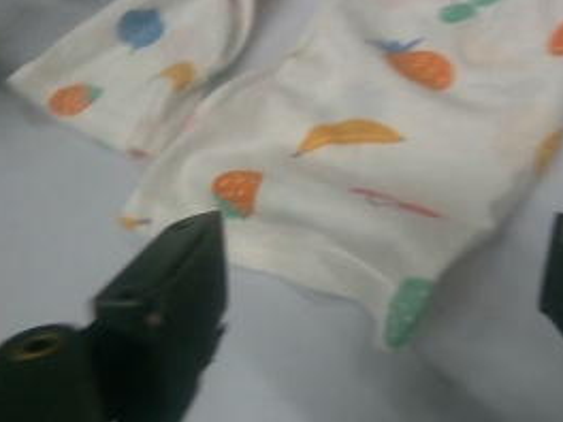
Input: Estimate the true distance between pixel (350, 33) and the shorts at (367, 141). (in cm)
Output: 6.9
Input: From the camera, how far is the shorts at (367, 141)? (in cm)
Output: 18.9
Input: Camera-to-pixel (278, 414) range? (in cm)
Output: 15.0
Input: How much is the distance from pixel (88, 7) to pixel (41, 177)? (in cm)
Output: 15.1
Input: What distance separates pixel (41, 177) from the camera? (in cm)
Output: 26.4
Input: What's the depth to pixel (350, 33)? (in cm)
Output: 22.5
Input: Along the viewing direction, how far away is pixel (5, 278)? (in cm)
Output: 23.4
